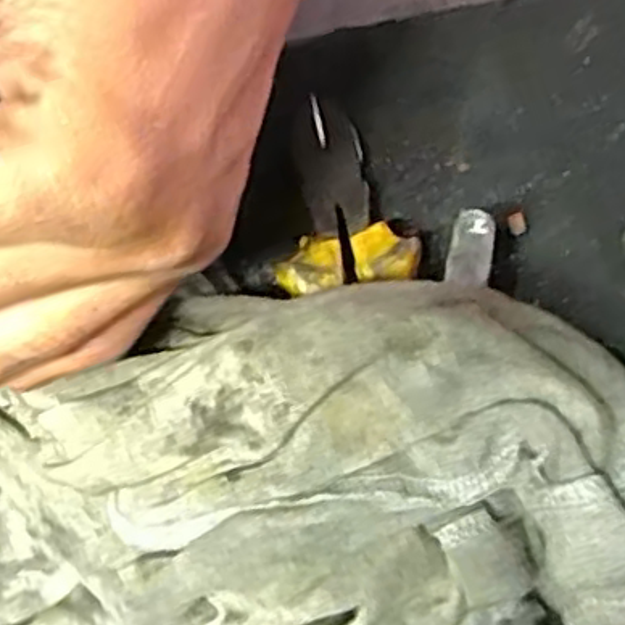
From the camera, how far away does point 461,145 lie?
0.994ft

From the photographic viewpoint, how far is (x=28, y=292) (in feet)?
0.638

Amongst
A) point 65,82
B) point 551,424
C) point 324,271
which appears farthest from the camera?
point 324,271

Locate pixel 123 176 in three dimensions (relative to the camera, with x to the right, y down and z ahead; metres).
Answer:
(-0.035, -0.026, 0.174)

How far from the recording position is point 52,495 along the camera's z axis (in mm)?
266

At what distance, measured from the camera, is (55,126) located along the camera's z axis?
173 millimetres

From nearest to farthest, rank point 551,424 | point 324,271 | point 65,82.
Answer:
point 65,82
point 551,424
point 324,271

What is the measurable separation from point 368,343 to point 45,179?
89 mm

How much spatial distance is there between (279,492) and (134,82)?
0.351 ft

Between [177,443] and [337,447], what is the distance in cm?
3.9

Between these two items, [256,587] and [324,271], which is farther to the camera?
[324,271]

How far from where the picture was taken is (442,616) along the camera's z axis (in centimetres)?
22.7

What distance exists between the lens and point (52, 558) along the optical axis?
264 millimetres

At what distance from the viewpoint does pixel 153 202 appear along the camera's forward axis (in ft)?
0.595

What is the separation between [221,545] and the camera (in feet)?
0.759

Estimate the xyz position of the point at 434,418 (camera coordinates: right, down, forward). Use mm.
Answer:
(30, 25, 218)

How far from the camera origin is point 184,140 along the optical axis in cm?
18.7

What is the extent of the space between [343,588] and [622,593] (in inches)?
2.72

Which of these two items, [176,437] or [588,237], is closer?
[176,437]

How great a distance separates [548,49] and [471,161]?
0.170ft

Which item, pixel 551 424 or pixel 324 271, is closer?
pixel 551 424

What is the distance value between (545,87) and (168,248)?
17.1cm

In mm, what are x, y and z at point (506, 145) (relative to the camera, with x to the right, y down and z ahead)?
(67, -57, 303)
